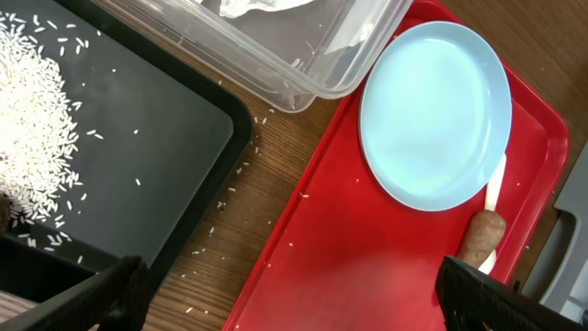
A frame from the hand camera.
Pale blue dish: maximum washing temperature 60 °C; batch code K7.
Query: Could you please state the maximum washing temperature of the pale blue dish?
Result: The pale blue dish's maximum washing temperature is 60 °C.
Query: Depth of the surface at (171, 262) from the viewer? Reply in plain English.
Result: The camera is 0.246 meters from the surface at (171, 262).
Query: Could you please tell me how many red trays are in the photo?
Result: There is one red tray.
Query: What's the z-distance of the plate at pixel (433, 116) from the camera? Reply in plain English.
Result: The depth is 0.309 meters.
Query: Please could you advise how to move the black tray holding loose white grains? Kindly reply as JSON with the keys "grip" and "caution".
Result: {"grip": "hold the rim firmly on opposite sides", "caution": "keep it level and move slowly so the grains don't spill"}
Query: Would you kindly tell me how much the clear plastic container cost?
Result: I can't tell its price.
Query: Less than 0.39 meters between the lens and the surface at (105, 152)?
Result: yes
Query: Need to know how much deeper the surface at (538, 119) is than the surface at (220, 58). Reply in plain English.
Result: About 0.116 meters.
